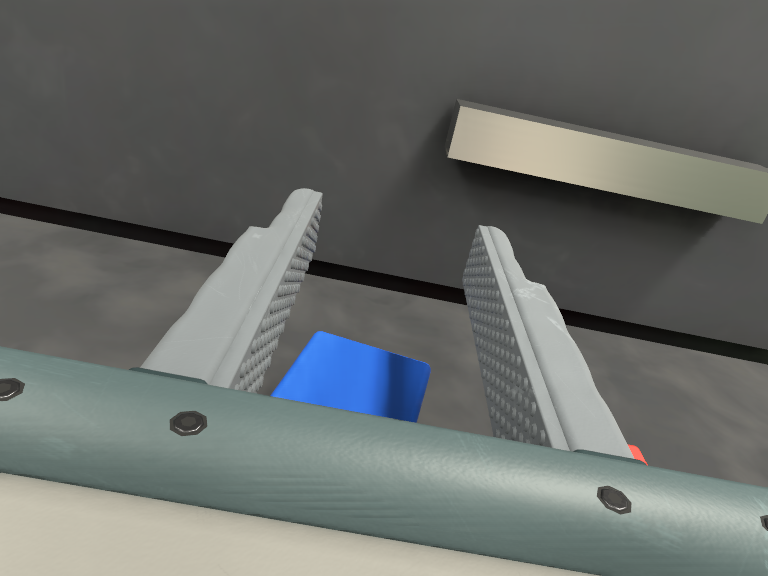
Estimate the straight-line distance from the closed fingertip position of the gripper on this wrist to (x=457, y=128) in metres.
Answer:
0.137

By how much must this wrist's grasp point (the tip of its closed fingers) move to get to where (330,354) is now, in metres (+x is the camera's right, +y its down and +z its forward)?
(-0.025, 0.045, 0.000)

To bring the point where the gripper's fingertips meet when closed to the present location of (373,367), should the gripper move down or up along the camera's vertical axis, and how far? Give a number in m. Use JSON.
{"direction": "down", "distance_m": 0.050}

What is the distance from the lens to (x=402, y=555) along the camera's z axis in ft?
0.195

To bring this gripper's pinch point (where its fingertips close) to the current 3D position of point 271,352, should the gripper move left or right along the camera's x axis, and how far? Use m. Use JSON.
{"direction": "left", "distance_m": 0.033}

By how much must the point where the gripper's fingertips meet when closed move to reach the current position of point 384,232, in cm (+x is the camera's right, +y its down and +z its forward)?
(-0.4, -2.0, 17.6)

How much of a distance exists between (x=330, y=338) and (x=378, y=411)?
0.044 m

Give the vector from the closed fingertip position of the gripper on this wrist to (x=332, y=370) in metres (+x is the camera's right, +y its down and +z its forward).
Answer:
(-0.023, 0.050, -0.009)

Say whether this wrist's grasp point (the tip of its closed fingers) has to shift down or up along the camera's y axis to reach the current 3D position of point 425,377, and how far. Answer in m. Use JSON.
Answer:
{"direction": "down", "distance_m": 0.054}

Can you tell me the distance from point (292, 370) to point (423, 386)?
0.049m

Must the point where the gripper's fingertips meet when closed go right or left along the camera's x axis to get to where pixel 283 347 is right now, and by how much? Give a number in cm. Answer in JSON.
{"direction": "left", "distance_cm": 5.5}

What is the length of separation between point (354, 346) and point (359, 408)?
37mm

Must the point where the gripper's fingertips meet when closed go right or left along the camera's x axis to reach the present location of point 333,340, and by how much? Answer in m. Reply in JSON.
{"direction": "left", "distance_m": 0.024}

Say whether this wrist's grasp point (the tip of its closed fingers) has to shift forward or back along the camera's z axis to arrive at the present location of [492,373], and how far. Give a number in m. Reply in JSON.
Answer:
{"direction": "back", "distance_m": 0.061}

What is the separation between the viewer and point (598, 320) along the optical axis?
437 millimetres

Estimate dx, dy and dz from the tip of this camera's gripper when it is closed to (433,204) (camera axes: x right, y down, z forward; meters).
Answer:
(0.030, -0.038, 0.166)

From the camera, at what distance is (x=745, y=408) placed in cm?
31.1

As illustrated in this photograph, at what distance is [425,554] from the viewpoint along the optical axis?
0.060 metres

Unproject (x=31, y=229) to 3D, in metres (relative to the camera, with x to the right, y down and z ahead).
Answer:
(-0.215, -0.036, 0.330)

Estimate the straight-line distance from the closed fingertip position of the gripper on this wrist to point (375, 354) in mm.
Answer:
47
